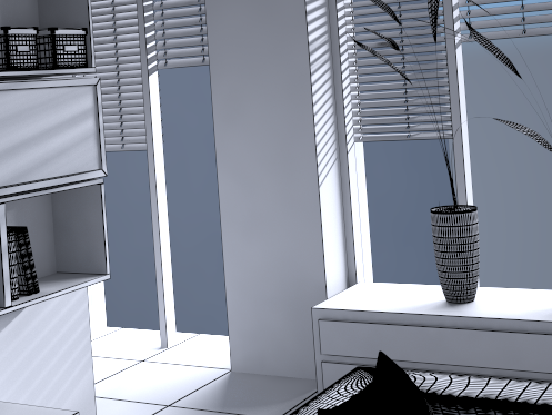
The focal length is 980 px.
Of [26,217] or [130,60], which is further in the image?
[130,60]

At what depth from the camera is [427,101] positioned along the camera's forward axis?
16.6ft

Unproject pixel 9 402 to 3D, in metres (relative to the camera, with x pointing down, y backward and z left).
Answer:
(0.75, -3.97, 1.05)

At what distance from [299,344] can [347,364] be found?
538 millimetres

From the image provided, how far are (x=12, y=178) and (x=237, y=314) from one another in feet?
6.81

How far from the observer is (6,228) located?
139 inches

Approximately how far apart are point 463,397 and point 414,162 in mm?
13891

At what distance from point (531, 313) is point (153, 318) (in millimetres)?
8179

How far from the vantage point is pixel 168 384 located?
5272mm

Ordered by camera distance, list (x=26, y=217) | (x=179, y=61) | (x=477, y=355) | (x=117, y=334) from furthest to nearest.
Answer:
(x=117, y=334) → (x=179, y=61) → (x=477, y=355) → (x=26, y=217)

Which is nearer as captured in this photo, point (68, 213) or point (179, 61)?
point (68, 213)

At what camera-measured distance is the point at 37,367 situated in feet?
13.4

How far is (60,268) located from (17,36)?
1069 millimetres

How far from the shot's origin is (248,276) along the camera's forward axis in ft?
17.3

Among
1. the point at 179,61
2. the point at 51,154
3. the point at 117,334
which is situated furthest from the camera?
the point at 117,334

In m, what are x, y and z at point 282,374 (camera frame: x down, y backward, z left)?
(0.86, -5.27, -0.03)

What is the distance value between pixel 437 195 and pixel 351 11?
12426 millimetres

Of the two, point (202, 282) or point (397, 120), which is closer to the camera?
point (397, 120)

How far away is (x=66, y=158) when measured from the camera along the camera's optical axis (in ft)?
12.4

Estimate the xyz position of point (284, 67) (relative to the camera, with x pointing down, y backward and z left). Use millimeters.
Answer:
(-717, -4992, -46)

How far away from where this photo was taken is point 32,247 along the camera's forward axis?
13.3ft

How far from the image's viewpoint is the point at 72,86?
12.4ft

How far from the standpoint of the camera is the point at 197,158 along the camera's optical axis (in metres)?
12.6
